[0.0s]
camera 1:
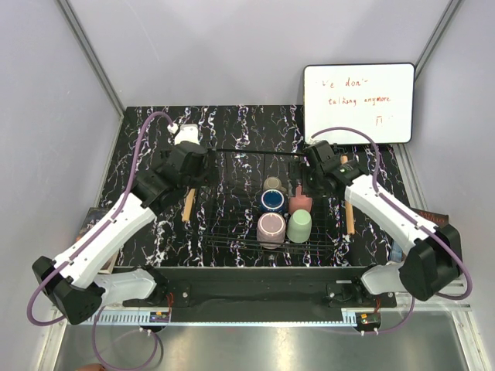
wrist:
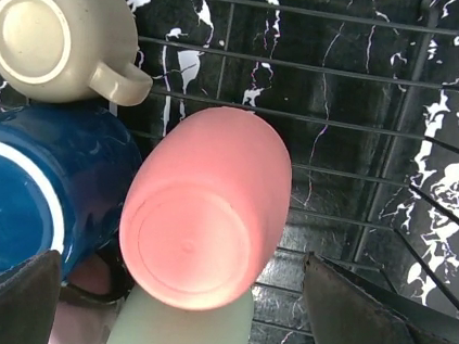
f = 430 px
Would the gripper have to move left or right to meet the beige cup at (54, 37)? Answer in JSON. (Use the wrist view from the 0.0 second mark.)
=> {"result": "left"}
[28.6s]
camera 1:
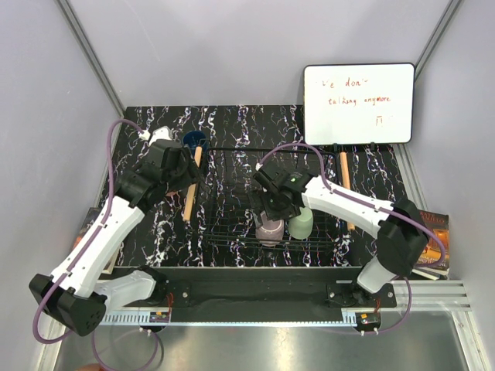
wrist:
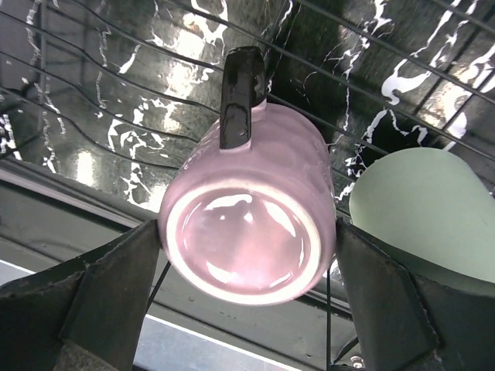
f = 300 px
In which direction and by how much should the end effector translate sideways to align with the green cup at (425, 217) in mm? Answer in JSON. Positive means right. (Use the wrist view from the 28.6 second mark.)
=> {"right_mm": 84}
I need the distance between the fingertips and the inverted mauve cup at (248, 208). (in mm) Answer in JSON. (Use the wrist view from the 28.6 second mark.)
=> {"result_mm": 26}
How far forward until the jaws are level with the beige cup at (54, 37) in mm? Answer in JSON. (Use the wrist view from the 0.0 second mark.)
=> {"result_mm": 96}
